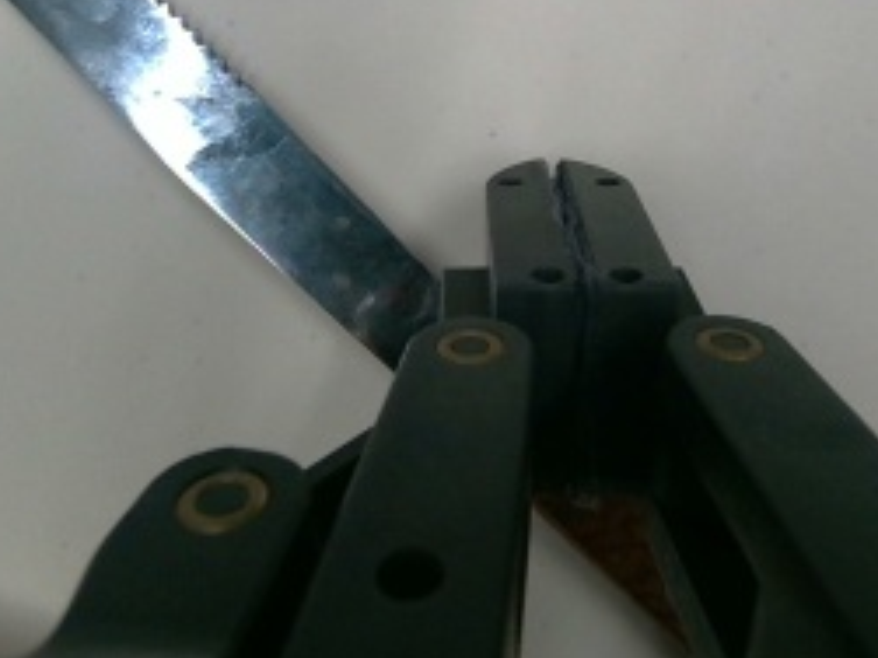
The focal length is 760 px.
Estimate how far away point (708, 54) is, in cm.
10.5
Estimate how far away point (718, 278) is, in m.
0.11
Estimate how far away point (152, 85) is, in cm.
10.0
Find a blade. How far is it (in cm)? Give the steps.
Location: (197, 113)
Edges: (128, 114), (199, 43)
Size in pixels = sqrt((199 - 128)^2 + (114 - 43)^2) = 100 px
Actual size: about 1.3 cm
Distance = focal length * actual size / size in pixels = 760 * 1.3 / 100 = 9.9 cm
